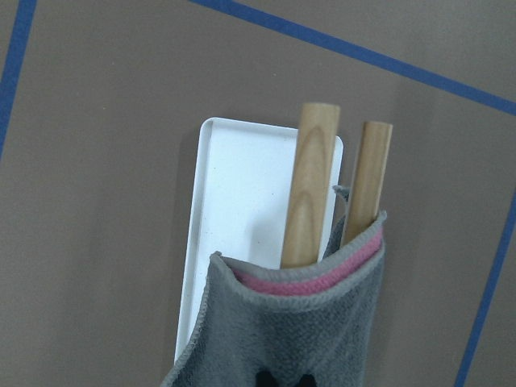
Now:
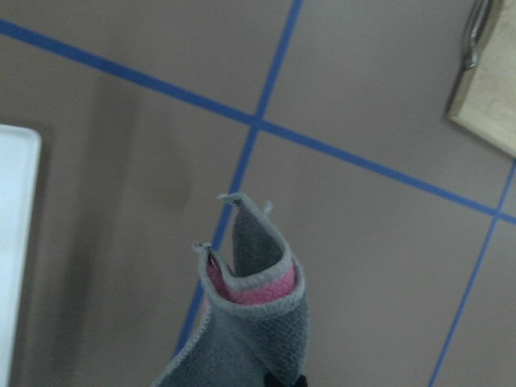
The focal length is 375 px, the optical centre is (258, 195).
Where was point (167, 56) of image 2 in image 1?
[457, 51]
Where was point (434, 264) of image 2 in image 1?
out of view
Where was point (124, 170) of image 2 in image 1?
[411, 176]
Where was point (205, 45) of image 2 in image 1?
[494, 37]
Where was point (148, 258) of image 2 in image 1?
[429, 274]
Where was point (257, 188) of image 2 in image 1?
out of view
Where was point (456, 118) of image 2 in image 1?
out of view
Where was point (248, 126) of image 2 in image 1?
out of view
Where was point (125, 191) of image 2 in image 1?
[411, 199]
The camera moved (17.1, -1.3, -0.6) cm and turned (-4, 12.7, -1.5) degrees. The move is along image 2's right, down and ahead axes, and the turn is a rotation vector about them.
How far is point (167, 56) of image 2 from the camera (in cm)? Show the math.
Match in image 1: (457, 51)
Lens distortion: small
Without the rotation = (457, 51) rotated by (4, -12.7, 1.5) degrees = (368, 38)
Disparity in x = 368 - 167 = 201 px
Pixels from centre = 368 - 258 = 110 px
Depth = (focal length * move right - pixels from centre * move ahead) / disparity = (375 * 17.1 - 110 * (-0.6)) / 201 = (6412.5 - (-66)) / 201 = 6478.5 / 201 = 32.2 cm
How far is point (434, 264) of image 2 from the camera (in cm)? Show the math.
Match in image 1: out of view, so can't triangulate
Depth by eye ~ 50.0 cm
